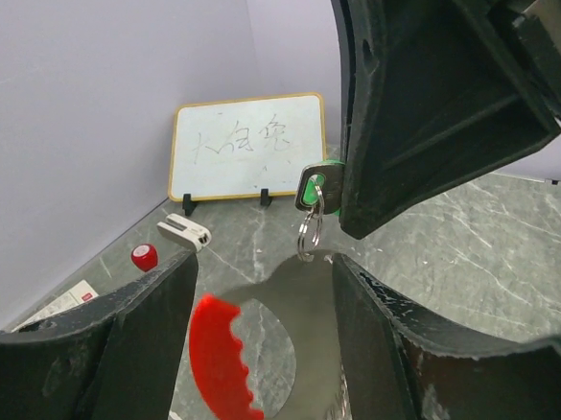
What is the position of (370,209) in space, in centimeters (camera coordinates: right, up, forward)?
(3.5, 0.0, 14.8)

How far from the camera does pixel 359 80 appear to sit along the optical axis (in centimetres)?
11.3

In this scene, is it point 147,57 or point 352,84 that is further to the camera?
point 147,57

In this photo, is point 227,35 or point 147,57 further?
point 227,35

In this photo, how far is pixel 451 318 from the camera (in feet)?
1.492

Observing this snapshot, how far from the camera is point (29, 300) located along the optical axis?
603mm

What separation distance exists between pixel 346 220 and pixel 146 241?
58.2 cm

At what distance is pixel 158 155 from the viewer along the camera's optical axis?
0.748 metres

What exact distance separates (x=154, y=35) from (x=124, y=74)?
0.094 metres

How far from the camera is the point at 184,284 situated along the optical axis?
0.422 feet

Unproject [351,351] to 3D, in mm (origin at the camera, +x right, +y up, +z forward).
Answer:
(21, -41, 109)

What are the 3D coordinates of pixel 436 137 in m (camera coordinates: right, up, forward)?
(0.051, 0.023, 0.122)

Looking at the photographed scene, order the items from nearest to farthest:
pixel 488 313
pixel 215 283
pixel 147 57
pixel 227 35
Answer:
pixel 488 313, pixel 215 283, pixel 147 57, pixel 227 35

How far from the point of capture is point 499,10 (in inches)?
3.59

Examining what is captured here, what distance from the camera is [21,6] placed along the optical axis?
499 millimetres

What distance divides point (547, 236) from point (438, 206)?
0.507 ft

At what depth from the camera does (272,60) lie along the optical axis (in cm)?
86.3

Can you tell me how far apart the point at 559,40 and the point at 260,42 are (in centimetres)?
84.5

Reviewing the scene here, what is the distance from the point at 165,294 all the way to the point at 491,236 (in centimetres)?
56.0

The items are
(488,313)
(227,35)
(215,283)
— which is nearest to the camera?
(488,313)

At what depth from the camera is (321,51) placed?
0.781 m

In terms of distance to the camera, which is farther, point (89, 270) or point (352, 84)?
point (89, 270)
